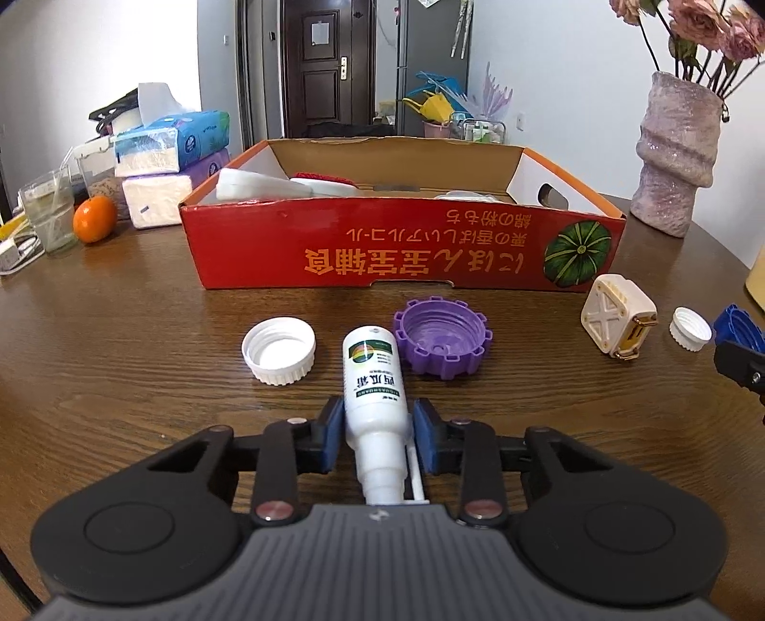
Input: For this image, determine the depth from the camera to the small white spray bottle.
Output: I'd say 14.5 cm.
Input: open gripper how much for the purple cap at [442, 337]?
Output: The purple cap at [442, 337]: about 5.2 cm.
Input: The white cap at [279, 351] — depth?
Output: I'd say 19.1 cm.
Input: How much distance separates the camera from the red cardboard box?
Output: 23.5 cm or so.
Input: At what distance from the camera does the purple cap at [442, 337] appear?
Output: About 19.7 cm.
